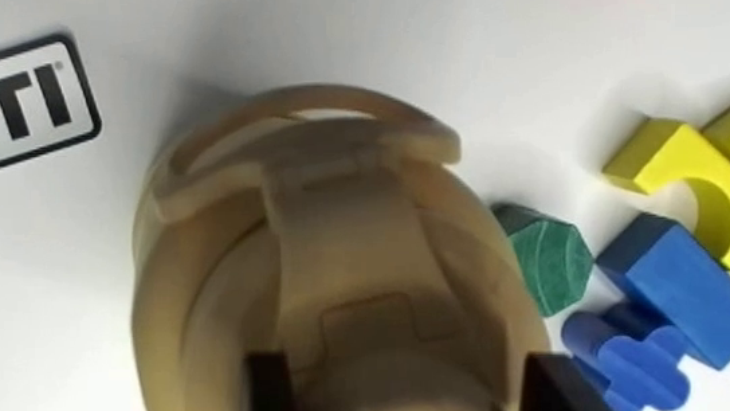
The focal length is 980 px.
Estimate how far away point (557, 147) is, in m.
0.410
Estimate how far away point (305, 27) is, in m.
0.394
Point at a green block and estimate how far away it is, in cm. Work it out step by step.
Pixel: (553, 253)
Endpoints: (530, 208), (574, 303)
Size in pixels = sqrt((574 - 530)^2 + (303 - 208)^2) = 105 px
Real size ≈ 4.1 cm
Depth = focal length * real size / size in pixels = 980 * 4.1 / 105 = 38.3 cm
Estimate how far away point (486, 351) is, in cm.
17.3
